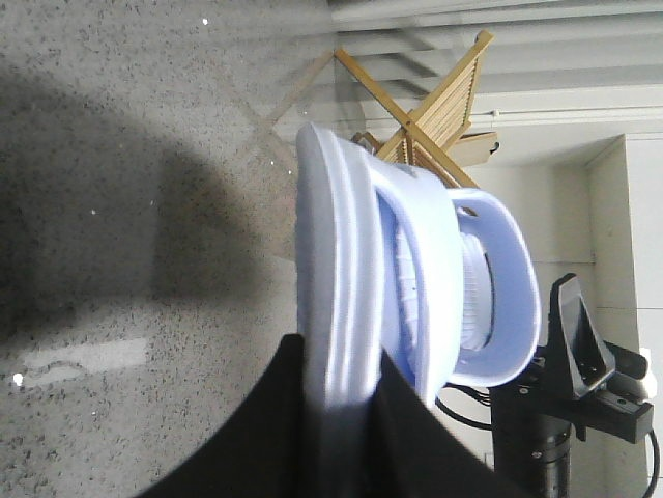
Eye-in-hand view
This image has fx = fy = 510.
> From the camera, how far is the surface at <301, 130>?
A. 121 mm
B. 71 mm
A
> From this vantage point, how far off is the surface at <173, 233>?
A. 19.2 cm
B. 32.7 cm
B
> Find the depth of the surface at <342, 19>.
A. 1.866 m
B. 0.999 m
B
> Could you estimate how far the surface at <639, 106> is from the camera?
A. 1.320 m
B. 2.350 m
A
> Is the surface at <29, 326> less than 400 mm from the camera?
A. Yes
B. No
A
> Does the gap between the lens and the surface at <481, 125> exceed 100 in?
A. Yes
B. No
B
